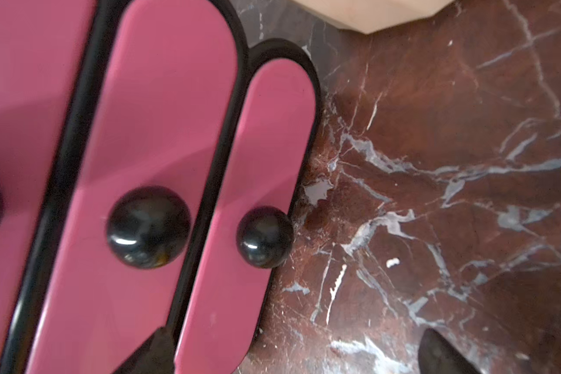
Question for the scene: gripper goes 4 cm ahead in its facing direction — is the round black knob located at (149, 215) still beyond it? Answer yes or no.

no

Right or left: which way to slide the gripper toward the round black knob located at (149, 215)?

left

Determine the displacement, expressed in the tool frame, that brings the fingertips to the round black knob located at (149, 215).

left 5.2 cm, up 2.8 cm, forward 2.5 cm

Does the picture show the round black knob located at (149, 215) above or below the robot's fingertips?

above

